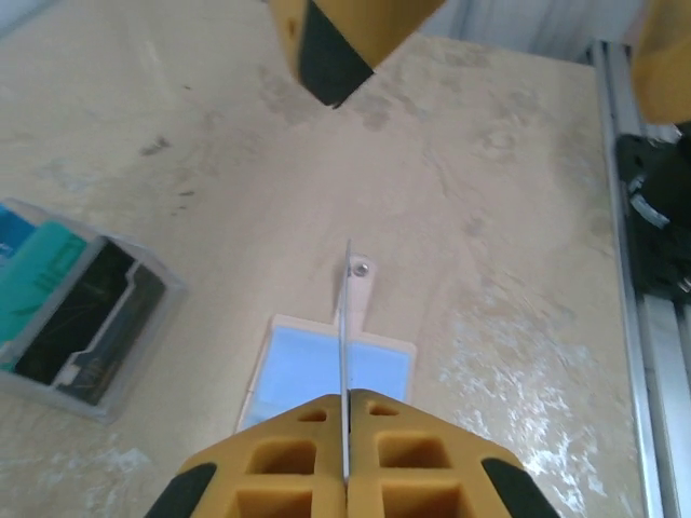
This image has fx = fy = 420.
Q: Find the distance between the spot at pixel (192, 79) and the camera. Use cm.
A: Around 47.7 cm
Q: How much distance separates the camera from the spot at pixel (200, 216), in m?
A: Around 0.362 m
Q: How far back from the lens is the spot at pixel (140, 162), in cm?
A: Around 39.6 cm
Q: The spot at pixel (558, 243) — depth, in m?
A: Around 0.363 m
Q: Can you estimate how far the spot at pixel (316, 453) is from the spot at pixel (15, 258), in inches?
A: Around 11.1 in
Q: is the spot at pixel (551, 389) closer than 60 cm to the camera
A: Yes
